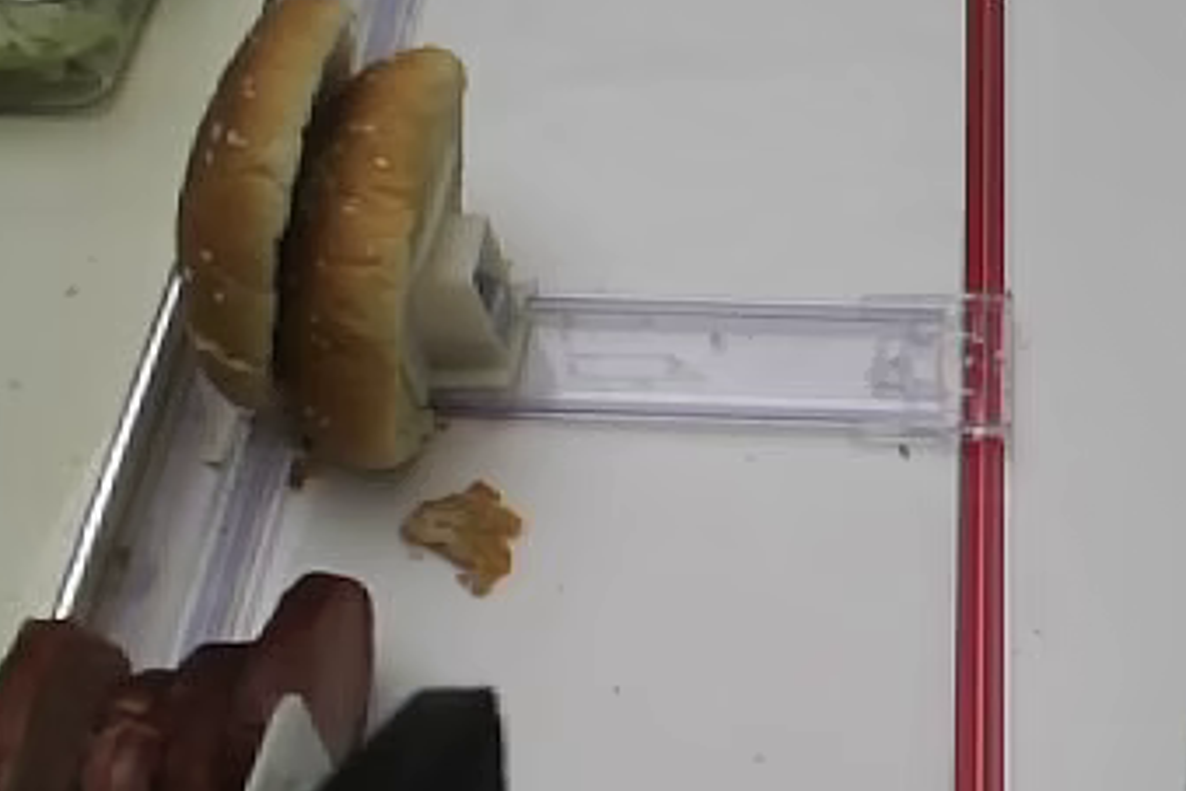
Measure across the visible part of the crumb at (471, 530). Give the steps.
Physical size ~ 2.3 cm
Edge pixels: (433, 500), (513, 564)
Apparent size = sqrt((513 - 433)**2 + (564 - 500)**2) = 102 px
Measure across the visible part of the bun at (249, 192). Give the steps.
Physical size ~ 2.1 cm
Edge pixels: (187, 178), (293, 203)
Apparent size = sqrt((293 - 187)**2 + (203 - 178)**2) = 109 px
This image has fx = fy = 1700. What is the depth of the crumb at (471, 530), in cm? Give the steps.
Distance = focal length * physical size / apparent size = 1700 * 2.3 / 102 = 38.3 cm
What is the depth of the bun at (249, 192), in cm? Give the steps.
Distance = focal length * physical size / apparent size = 1700 * 2.1 / 109 = 32.8 cm
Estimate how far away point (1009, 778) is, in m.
0.344
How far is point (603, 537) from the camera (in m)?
0.376
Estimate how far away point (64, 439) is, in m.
0.391
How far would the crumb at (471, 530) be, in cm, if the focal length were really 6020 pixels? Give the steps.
Distance = focal length * physical size / apparent size = 6020 * 2.3 / 102 = 135.7 cm
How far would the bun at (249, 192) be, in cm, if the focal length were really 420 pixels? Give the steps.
Distance = focal length * physical size / apparent size = 420 * 2.1 / 109 = 8.1 cm
